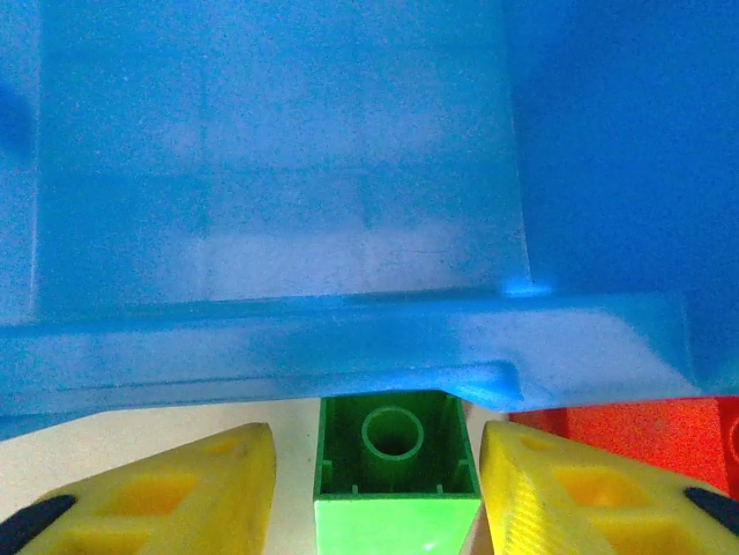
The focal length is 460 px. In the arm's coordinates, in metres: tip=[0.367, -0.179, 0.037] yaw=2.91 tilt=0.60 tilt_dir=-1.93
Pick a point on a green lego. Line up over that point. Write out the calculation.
Green lego: at (401, 511)
Where the gripper would land: (377, 446)
Error right in the image ≈ 0.003 m
Error up in the image ≈ -0.010 m
Image right, in the arm's axes = (cos(yaw), sin(yaw)) = (cos(2.91), sin(2.91)) = (-0.973, 0.230)
Image up, in the arm's axes = (-sin(yaw), cos(yaw)) = (-0.230, -0.973)
Move = error right × image right + error up × image up = 0.003 × (-0.973, 0.230) + (-0.010) × (-0.230, -0.973) = (-0.001, 0.010) m
Target = tip + move = (0.367, -0.179) + (-0.001, 0.010) = (0.366, -0.169) m
Length of the move = √((-0.001)² + 0.010²) = 0.010 m
Lined up to begin with (within 0.02 m)? 0.010 < 0.02, so yes
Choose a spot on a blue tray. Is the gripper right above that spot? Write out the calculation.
Blue tray: at (473, 199)
Where the gripper would land: (377, 446)
Error right in the image ≈ 0.027 m
Error up in the image ≈ 0.058 m
Image right, in the arm's axes = (cos(yaw), sin(yaw)) = (cos(2.91), sin(2.91)) = (-0.973, 0.230)
Image up, in the arm's axes = (-sin(yaw), cos(yaw)) = (-0.230, -0.973)
Move = error right × image right + error up × image up = 0.027 × (-0.973, 0.230) + 0.058 × (-0.230, -0.973) = (-0.040, -0.050) m
Target = tip + move = (0.367, -0.179) + (-0.040, -0.050) = (0.327, -0.229) m
Length of the move = √((-0.040)² + (-0.050)²) = 0.064 m
Lined up (within 0.02 m)? 0.064 ≥ 0.02, so no
